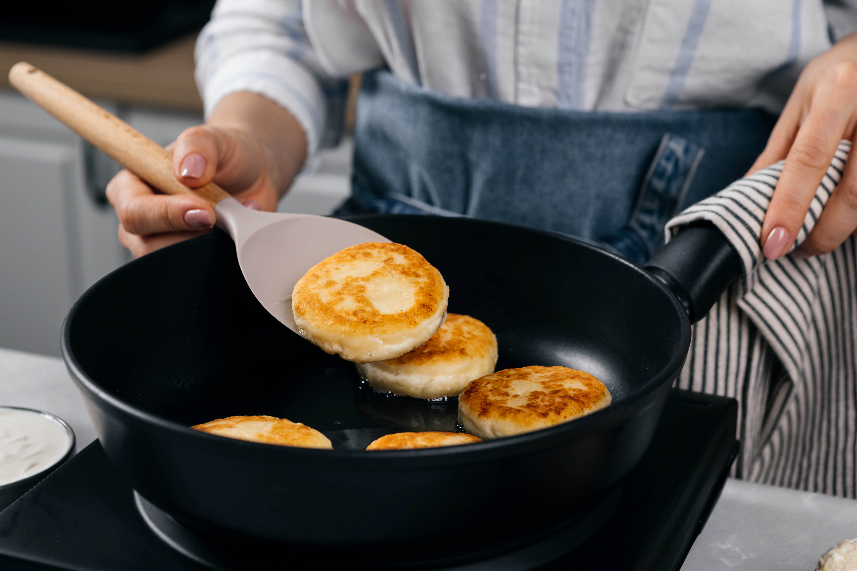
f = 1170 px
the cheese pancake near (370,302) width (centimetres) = 7.6
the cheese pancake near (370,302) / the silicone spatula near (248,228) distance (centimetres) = 9.0
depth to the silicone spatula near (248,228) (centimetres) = 61.8
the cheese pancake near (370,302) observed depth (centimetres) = 57.2
